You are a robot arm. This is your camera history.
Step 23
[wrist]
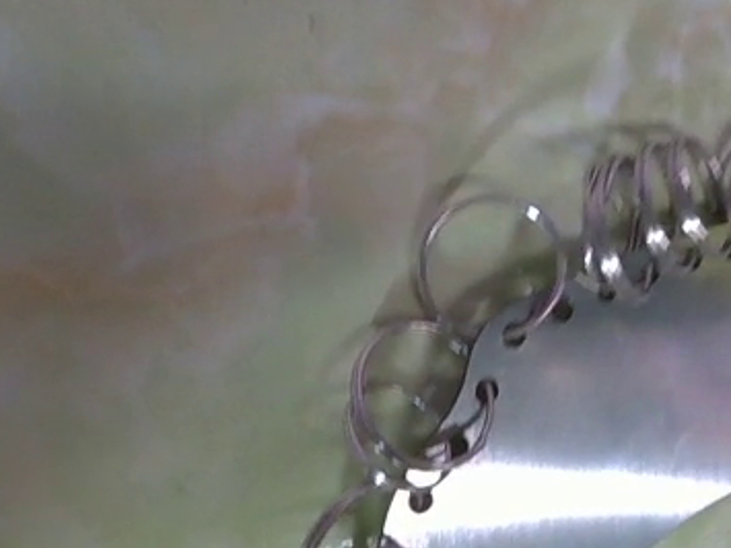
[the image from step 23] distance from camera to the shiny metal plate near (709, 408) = 0.151 m.
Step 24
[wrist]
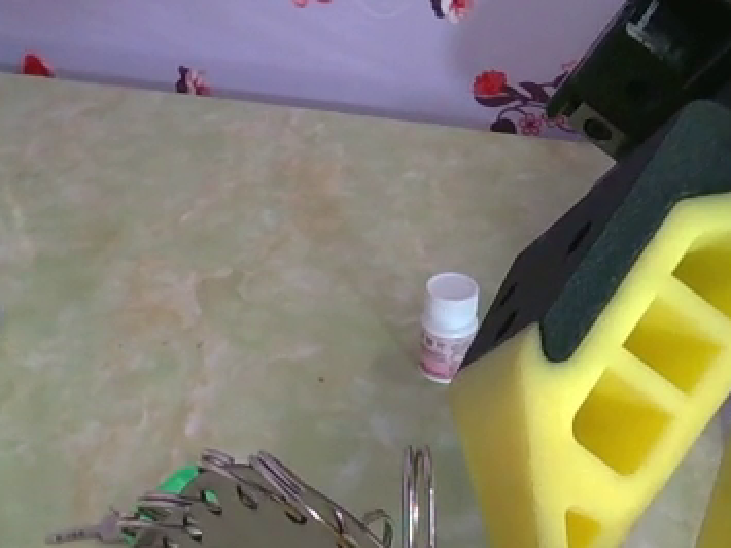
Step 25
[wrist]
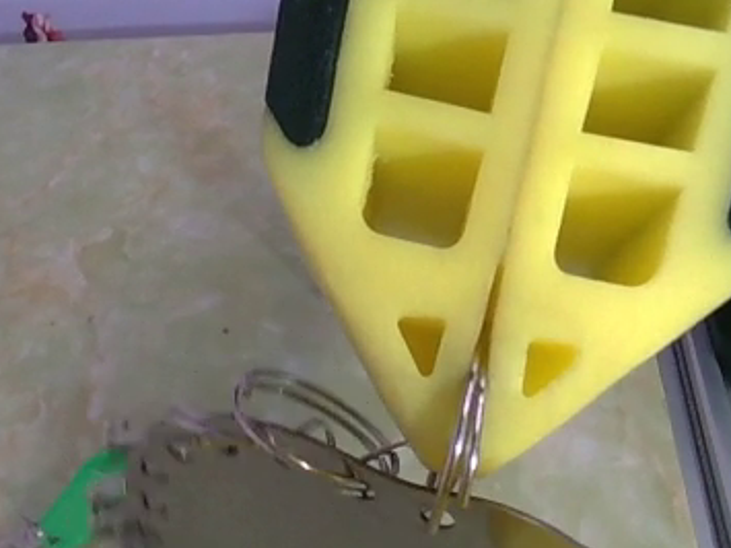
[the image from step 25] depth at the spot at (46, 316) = 0.410 m.
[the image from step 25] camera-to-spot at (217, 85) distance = 0.592 m.
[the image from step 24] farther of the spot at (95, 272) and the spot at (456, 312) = The spot at (95, 272).
